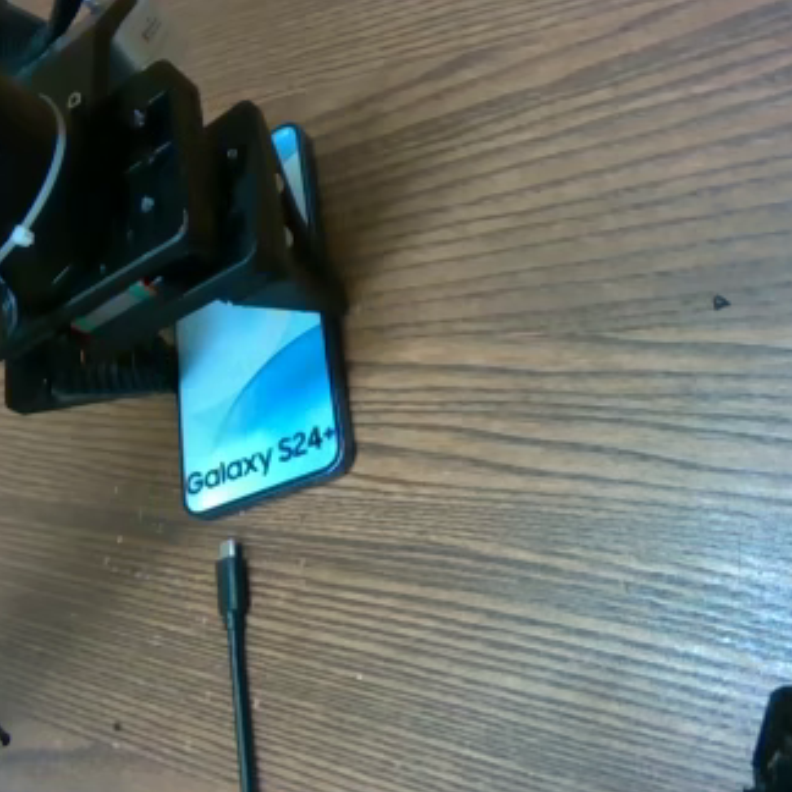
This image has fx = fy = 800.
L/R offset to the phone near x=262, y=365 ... 1.8 in to the left
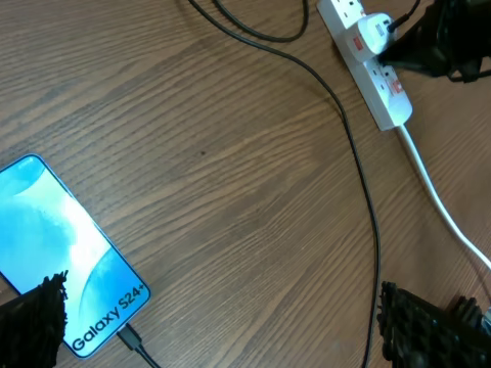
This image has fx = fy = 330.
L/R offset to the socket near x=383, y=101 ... 8.4 in to the right
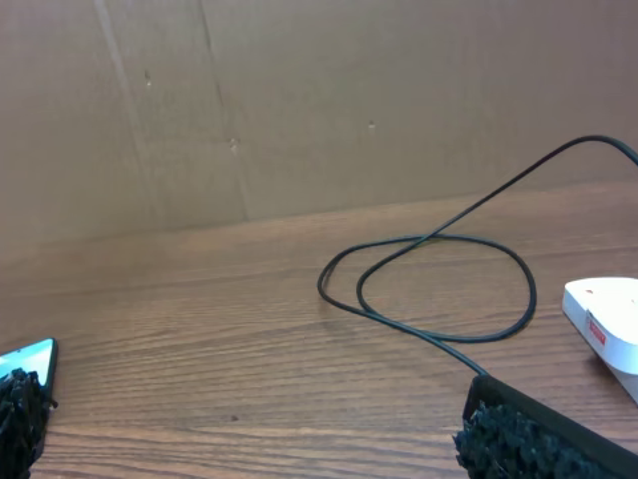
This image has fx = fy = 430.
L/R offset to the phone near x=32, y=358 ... 9.0 in to the left
